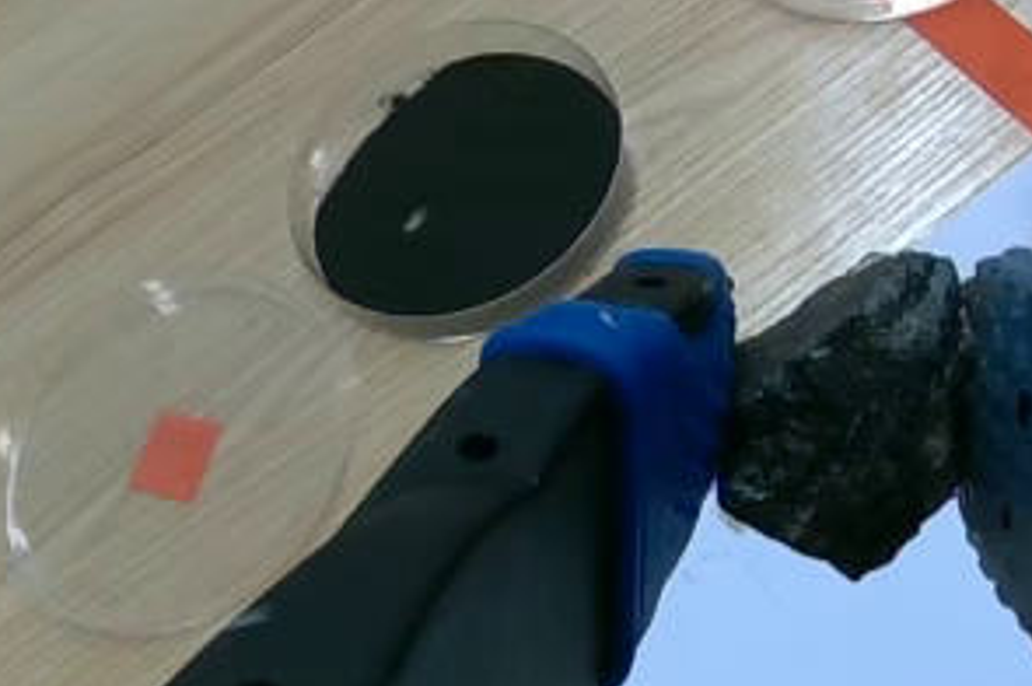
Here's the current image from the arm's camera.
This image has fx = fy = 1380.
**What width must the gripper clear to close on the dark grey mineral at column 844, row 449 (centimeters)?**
2.1

